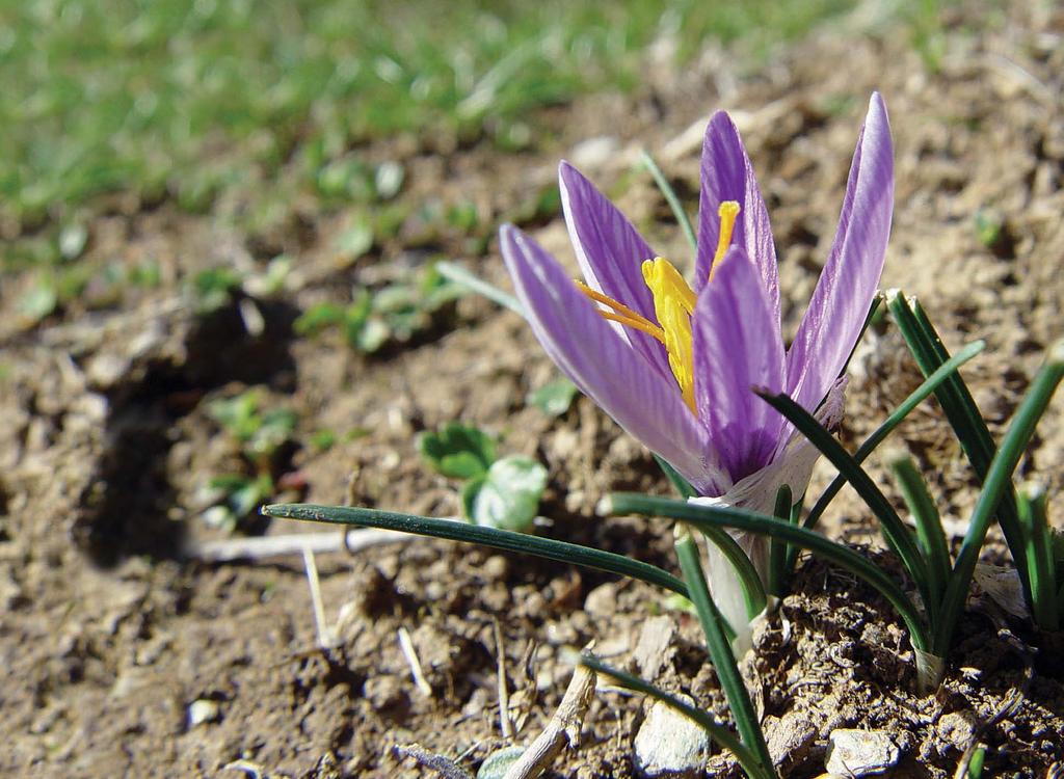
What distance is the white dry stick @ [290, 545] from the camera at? The picture puts the white dry stick @ [290, 545] at a depth of 9.2 inches.
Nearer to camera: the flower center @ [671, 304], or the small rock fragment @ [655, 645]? Weighing the flower center @ [671, 304] against the small rock fragment @ [655, 645] for camera distance, the nearer is the flower center.
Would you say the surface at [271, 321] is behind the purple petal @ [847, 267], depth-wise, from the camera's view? yes
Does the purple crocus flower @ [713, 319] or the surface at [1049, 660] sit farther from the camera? In terms of distance to the camera, between the purple crocus flower @ [713, 319] and the surface at [1049, 660] the larger belongs to the surface at [1049, 660].
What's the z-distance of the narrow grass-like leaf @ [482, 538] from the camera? From the viewpoint of this photo, the narrow grass-like leaf @ [482, 538] is 6.4 inches away.
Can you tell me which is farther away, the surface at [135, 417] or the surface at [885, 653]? Between the surface at [135, 417] and the surface at [885, 653], the more distant from the lens is the surface at [135, 417].
